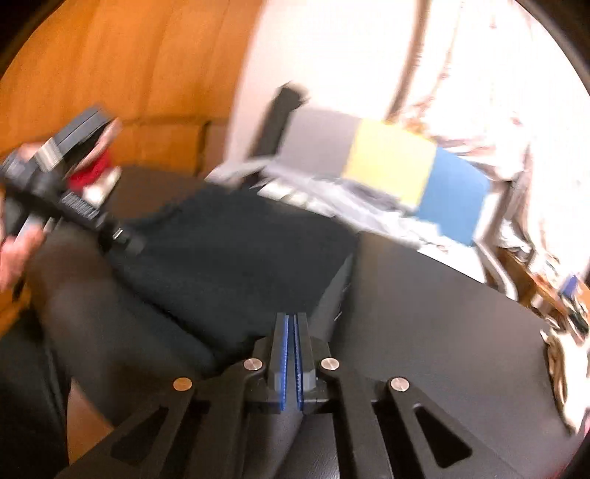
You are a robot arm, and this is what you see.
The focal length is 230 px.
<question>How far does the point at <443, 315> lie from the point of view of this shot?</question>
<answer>24.3 cm</answer>
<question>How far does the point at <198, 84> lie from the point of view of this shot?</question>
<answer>91.3 cm</answer>
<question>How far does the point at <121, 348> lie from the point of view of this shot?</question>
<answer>12.8 cm</answer>
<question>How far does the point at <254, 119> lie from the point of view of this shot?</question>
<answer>129.0 cm</answer>
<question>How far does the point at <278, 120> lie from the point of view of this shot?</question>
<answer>109.9 cm</answer>
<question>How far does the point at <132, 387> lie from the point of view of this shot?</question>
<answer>10.8 cm</answer>
